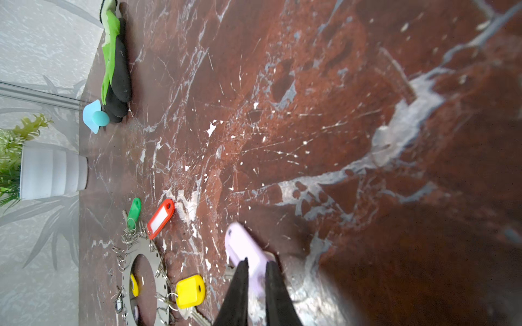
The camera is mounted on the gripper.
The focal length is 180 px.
Suppose the gripper picks items starting from the bottom of the frame and working up. Which of the red tag at (164, 213) or the yellow key at (189, 287) does it pick second?
[A] the red tag
[B] the yellow key
A
Treating the picture as a map oriented with south at the top, which is further south: the yellow key at (189, 287) or the red tag at (164, 213)?
[A] the red tag
[B] the yellow key
A
